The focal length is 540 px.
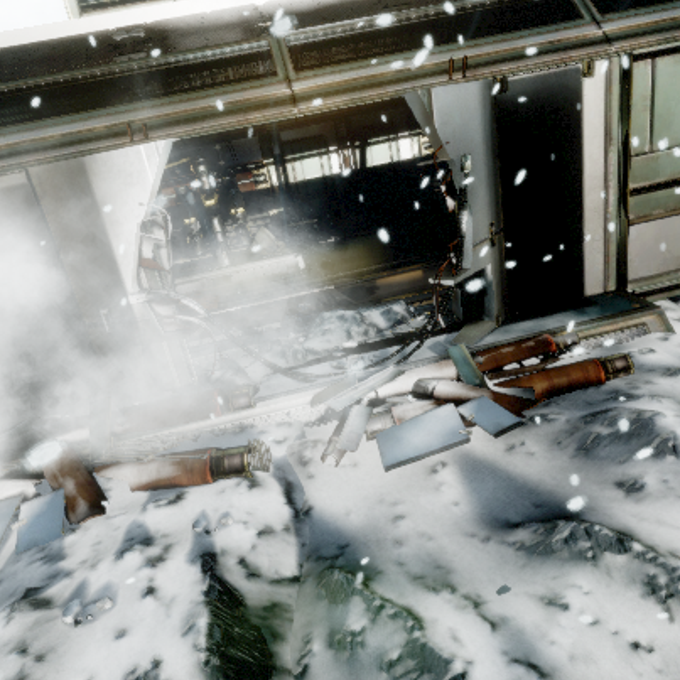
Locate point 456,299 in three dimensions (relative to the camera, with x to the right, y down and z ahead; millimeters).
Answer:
(1492, -514, 6933)

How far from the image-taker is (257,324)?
9621 mm

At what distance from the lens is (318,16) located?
24.1 feet

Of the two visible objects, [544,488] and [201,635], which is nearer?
[201,635]

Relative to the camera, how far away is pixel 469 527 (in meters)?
4.06

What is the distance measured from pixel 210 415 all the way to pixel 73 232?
2261 mm

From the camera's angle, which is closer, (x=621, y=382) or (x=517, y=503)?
(x=517, y=503)

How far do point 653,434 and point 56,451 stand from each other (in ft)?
17.7

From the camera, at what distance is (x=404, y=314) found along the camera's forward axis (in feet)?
23.5

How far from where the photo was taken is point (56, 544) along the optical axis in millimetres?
4413

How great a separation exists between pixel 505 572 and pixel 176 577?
219cm

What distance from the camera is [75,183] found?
16.6 feet

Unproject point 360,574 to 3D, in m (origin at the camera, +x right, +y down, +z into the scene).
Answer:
(0.14, 1.62, 3.72)

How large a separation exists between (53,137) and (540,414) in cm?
560

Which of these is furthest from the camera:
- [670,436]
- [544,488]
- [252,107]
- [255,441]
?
[252,107]

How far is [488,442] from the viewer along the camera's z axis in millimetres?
4965

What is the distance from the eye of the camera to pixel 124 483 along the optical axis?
5084 mm

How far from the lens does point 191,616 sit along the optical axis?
317cm

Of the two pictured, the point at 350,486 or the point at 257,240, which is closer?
the point at 350,486

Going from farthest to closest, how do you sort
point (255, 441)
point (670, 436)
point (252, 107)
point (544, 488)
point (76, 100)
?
point (76, 100)
point (252, 107)
point (255, 441)
point (544, 488)
point (670, 436)

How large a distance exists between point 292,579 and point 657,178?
234 inches

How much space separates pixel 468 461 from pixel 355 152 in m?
10.7

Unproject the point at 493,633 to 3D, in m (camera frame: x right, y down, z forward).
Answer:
(0.88, 1.68, 3.07)
